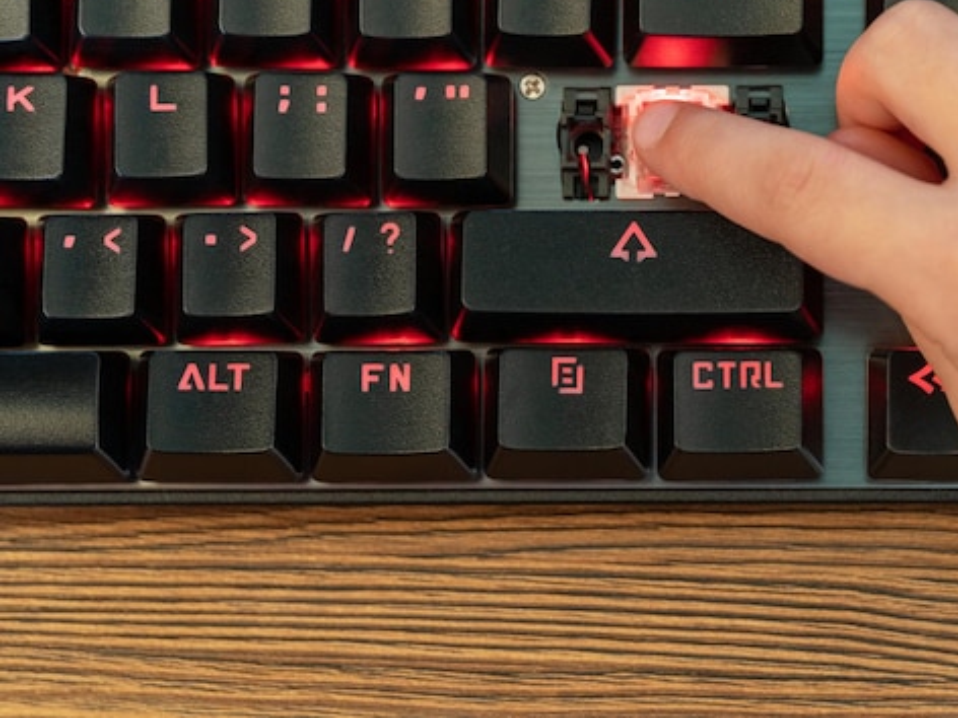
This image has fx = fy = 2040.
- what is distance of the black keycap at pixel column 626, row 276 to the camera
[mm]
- 282 millimetres from the camera.
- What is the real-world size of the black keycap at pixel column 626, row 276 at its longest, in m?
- Maybe 0.050 metres.
